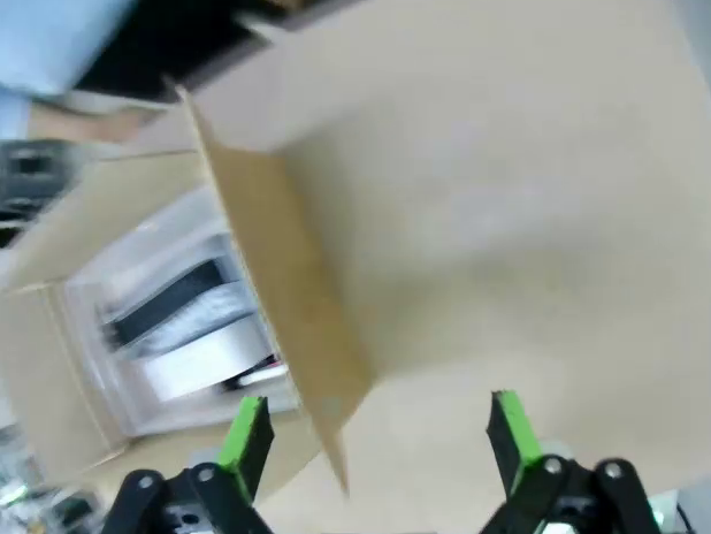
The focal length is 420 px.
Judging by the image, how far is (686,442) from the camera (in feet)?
0.97

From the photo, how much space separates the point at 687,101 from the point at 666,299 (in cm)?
17.1

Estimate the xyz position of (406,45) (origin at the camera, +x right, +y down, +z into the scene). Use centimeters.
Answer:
(4.5, -19.6, 33.5)

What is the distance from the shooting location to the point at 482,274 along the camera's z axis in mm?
352

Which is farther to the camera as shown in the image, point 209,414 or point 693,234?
point 209,414

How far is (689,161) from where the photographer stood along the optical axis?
263mm

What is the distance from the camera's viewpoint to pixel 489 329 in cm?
35.8

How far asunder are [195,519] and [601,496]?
100 mm

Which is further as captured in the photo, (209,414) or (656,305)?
(209,414)

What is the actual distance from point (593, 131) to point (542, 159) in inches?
2.00

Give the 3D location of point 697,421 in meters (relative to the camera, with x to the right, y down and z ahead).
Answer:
(0.331, 0.145, 0.288)

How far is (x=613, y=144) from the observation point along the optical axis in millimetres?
289

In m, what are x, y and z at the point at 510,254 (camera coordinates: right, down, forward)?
(0.131, -0.011, 0.340)

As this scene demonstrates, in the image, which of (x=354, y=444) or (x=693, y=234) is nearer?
(x=693, y=234)

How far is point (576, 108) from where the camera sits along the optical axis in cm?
29.6

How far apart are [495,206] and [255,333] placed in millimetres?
244

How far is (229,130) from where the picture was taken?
0.43 meters

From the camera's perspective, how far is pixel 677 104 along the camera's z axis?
0.26 m

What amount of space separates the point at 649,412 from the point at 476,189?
0.875 feet

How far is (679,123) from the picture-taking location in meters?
0.26

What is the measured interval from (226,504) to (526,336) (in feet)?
1.06
